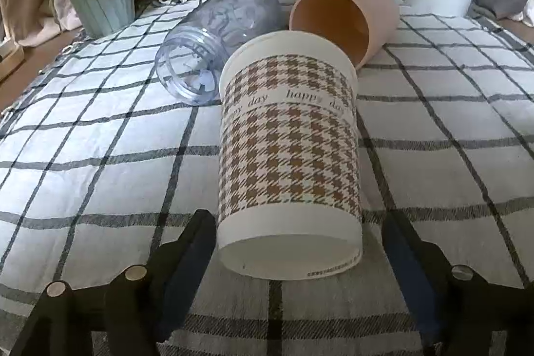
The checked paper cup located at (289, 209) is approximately 5.1cm in width.
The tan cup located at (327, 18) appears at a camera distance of 24.7cm.
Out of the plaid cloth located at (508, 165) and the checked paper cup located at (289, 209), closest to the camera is the checked paper cup.
